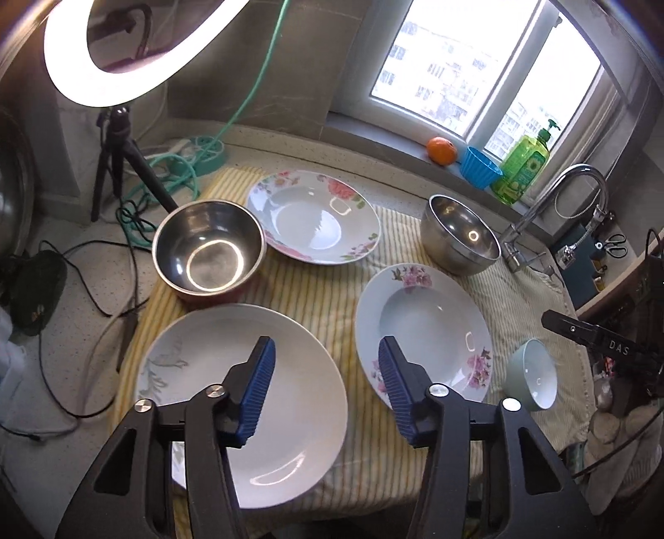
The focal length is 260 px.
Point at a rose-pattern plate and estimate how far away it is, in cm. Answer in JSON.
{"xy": [311, 216], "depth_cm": 34.8}
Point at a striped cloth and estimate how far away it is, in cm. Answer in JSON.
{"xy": [316, 291], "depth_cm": 28.7}
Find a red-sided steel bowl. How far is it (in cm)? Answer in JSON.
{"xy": [208, 249], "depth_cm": 25.1}
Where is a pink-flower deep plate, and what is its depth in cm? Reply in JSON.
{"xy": [424, 327], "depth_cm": 29.4}
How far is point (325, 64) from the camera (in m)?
0.34
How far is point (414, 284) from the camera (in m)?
0.31
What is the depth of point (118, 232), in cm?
27.9
